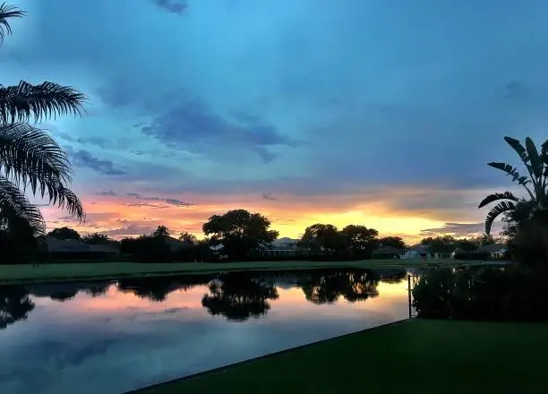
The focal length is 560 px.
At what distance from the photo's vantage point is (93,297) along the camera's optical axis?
22.7m

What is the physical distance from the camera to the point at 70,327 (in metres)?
14.4

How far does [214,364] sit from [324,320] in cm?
678

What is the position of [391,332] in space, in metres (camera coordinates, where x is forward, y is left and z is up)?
(11.94, -2.53, -2.91)

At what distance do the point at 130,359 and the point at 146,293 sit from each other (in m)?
15.2

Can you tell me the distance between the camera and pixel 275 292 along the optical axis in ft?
84.1

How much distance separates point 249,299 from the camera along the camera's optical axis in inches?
858

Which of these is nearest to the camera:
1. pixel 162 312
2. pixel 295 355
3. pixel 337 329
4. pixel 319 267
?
pixel 295 355

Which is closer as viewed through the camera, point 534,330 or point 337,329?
point 534,330

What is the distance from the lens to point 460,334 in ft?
37.8

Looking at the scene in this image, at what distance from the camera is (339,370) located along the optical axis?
26.8 feet

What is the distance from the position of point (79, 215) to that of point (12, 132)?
153 cm

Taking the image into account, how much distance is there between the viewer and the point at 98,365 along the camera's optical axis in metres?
9.70

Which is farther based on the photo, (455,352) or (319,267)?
(319,267)

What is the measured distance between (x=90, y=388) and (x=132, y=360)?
6.34 ft

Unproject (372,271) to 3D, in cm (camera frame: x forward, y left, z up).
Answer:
(4978, -878, -669)

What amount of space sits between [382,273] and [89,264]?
1169 inches

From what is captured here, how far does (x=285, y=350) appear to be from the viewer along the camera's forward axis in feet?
33.2

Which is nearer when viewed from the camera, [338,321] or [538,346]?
[538,346]

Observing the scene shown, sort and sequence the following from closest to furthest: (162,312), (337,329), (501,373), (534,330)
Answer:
1. (501,373)
2. (534,330)
3. (337,329)
4. (162,312)

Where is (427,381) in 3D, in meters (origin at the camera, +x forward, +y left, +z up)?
(7.45, -2.06, -2.46)

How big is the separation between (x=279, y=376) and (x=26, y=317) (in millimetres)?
10999

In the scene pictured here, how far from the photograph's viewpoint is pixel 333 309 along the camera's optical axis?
18.8m
